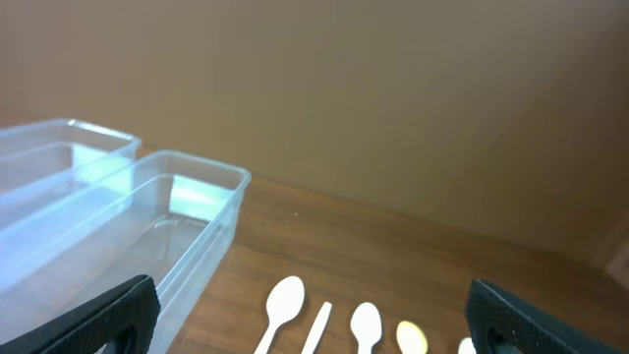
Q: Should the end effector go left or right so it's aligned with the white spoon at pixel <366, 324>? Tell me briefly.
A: That's right.
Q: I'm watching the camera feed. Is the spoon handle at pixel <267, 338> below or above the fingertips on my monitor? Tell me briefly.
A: The spoon handle at pixel <267, 338> appears below the fingertips in the photo.
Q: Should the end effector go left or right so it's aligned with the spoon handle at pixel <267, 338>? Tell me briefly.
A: That's left.
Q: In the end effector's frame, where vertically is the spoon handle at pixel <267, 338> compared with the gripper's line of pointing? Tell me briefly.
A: Target offset 20.1 cm down.
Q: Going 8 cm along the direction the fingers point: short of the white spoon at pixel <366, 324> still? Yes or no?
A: Yes
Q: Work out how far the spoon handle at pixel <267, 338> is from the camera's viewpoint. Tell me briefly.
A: 30.9 cm, roughly.
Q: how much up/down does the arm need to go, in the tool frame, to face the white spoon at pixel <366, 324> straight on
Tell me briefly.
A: Move 21.6 cm down.
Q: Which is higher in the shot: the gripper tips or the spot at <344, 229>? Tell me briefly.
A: In the shot, the spot at <344, 229> appears higher than the gripper tips.
